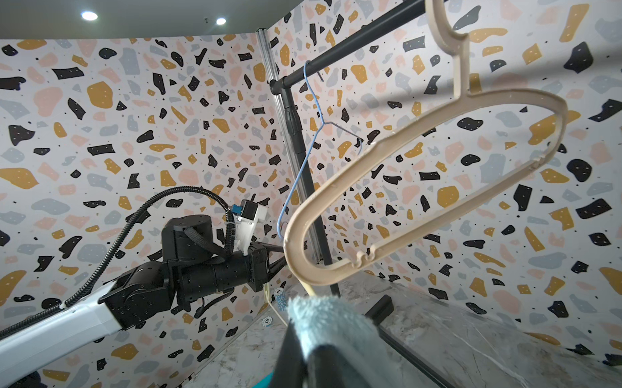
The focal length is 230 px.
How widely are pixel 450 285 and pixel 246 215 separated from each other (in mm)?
662

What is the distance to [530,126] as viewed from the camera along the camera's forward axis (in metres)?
0.463

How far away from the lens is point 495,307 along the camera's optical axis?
63.4 cm

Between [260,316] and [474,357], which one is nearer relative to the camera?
[474,357]

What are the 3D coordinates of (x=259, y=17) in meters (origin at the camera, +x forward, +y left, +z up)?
(0.728, 0.170, 0.544)

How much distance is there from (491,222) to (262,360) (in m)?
0.731

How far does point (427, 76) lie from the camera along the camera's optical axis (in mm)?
556

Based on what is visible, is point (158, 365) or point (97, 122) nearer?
point (97, 122)

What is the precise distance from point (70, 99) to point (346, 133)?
2.487ft

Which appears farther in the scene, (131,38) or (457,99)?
(131,38)

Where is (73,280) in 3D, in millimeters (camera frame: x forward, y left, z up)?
(560, 606, -206)

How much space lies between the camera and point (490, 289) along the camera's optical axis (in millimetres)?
628

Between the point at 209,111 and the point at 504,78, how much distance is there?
0.804 m

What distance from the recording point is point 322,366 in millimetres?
64

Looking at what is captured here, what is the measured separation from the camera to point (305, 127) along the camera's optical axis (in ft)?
2.912

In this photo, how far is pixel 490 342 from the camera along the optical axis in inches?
23.00

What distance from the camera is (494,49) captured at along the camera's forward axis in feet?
1.511
